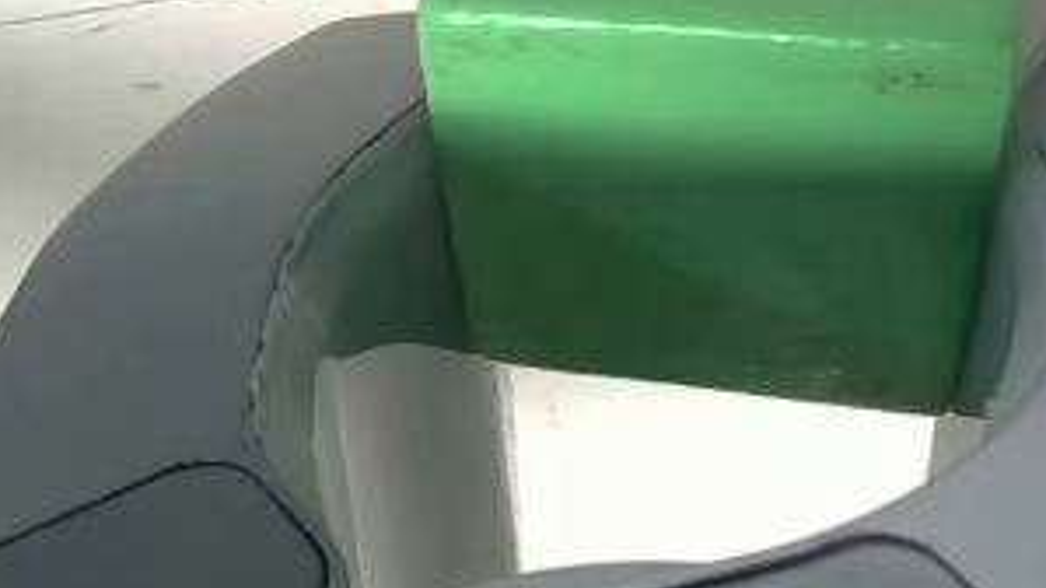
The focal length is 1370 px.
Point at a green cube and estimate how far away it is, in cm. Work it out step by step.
Pixel: (718, 1)
Edge pixels: (426, 65), (1014, 82)
Span in the image = sqrt((1014 - 426)^2 + (82 - 65)^2) = 588 px
True span ≈ 4.0 cm
Depth = focal length * true span / span in the image = 1370 * 4.0 / 588 = 9.3 cm
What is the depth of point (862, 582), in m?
0.062
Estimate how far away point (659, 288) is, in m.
0.104
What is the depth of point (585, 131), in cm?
9.7
